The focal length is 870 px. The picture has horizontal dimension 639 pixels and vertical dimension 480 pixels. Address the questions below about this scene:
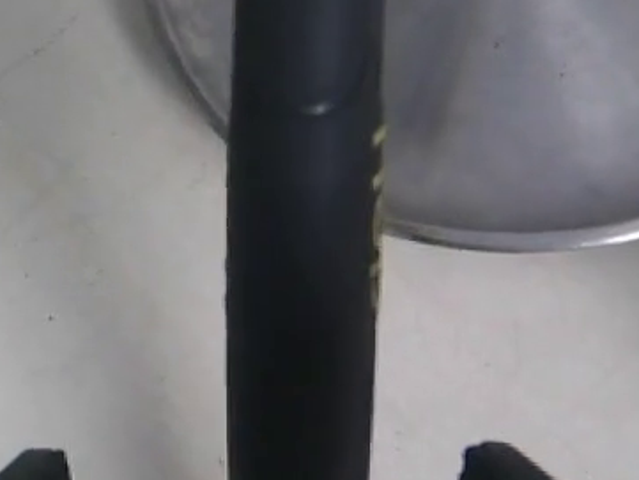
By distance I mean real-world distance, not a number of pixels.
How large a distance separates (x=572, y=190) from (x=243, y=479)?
0.123m

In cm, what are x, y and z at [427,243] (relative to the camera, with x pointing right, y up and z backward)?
(2.5, -0.1, -20.7)

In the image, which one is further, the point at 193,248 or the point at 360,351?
the point at 193,248

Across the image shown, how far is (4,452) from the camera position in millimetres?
224

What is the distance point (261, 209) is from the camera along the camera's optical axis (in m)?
0.106

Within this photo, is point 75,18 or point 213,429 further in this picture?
point 75,18

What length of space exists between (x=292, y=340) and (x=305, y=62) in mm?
34

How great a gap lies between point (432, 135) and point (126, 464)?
11.4cm

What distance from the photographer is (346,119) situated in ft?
0.340

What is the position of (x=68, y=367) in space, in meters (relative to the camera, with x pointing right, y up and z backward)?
(-0.067, -0.034, -0.228)

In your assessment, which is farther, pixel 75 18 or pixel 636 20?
pixel 75 18

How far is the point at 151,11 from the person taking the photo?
237 mm

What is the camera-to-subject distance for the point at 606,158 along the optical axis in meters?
0.214

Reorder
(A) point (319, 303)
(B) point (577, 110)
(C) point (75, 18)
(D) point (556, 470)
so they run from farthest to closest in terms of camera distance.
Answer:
(C) point (75, 18), (B) point (577, 110), (D) point (556, 470), (A) point (319, 303)

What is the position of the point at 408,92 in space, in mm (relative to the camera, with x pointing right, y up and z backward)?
(23, 38, -231)

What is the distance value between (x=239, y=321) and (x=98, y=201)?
139 mm

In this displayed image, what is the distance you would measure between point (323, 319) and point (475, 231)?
10.3cm

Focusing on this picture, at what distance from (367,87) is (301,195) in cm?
1.5

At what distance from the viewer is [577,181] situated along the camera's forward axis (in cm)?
21.1

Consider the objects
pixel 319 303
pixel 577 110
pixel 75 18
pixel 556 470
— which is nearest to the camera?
pixel 319 303

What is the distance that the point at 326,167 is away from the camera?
104mm

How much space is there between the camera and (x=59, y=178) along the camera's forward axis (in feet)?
0.799

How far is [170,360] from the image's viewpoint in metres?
0.224
